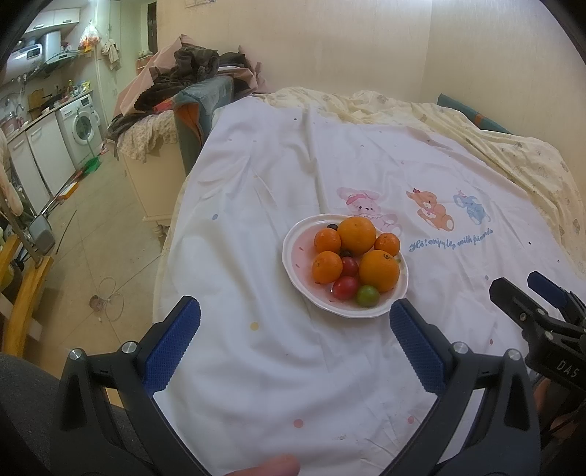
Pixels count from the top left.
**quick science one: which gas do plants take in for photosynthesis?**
Carbon dioxide

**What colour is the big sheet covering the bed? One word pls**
White

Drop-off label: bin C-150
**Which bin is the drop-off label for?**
The drop-off label is for bin C-150.

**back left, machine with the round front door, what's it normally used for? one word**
Laundry

**Can you tell me which is farther away, the spot at pixel (189, 269) or the spot at pixel (482, 246)?**
spot at pixel (482, 246)

**From the camera, how far is the white plate located at (293, 253)? Measure in millimeters.**
334

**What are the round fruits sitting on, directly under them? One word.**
Plate

